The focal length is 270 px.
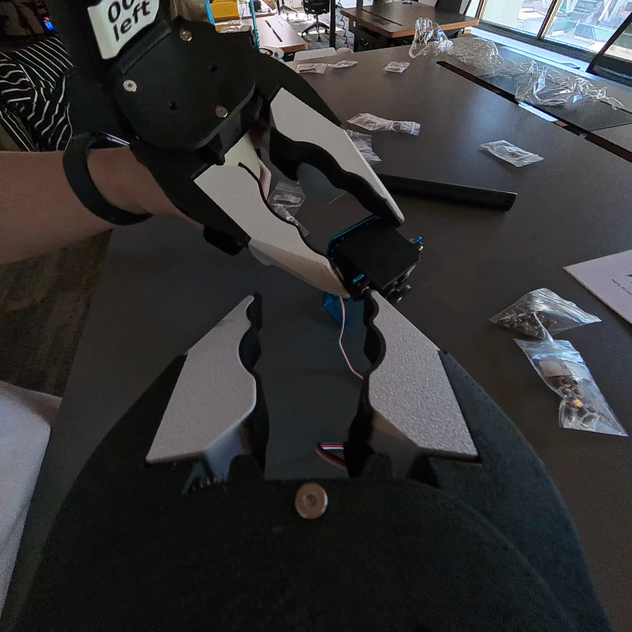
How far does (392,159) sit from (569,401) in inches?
12.25

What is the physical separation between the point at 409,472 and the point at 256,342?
69 millimetres

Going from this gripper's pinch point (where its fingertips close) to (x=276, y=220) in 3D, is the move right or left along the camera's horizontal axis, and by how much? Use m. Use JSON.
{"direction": "left", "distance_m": 0.019}

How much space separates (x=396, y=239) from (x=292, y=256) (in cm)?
6.7

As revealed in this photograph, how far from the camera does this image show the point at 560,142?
13.30 inches

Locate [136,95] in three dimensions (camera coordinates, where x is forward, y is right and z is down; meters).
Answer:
(0.127, -0.086, -0.106)

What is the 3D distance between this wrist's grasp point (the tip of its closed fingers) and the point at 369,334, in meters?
0.056

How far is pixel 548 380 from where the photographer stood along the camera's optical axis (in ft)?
0.518

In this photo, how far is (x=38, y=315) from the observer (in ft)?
5.052

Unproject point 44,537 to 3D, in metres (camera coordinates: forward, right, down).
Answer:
(0.135, -0.138, 0.112)

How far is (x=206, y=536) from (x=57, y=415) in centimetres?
20.1

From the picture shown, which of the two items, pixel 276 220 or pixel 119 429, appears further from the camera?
pixel 276 220

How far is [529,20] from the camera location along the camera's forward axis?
123.80 inches

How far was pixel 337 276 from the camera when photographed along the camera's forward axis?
0.150m

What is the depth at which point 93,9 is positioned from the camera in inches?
3.82

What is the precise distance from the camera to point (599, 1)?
2.538 metres

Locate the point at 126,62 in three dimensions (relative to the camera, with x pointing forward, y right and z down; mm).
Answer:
(126, -90, -120)

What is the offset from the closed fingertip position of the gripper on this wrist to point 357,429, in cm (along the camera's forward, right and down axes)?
(0.3, 2.6, 8.0)

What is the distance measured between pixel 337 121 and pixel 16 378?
6.392ft

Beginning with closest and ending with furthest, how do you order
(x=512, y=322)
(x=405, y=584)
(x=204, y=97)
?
1. (x=405, y=584)
2. (x=204, y=97)
3. (x=512, y=322)

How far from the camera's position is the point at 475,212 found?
267 mm

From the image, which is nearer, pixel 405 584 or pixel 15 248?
pixel 405 584

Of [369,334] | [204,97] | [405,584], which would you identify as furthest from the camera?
[204,97]

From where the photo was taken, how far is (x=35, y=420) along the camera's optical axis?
0.164 meters

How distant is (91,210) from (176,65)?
0.452 ft

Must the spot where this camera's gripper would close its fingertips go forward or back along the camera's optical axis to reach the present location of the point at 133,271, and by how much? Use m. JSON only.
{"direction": "forward", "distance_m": 0.089}
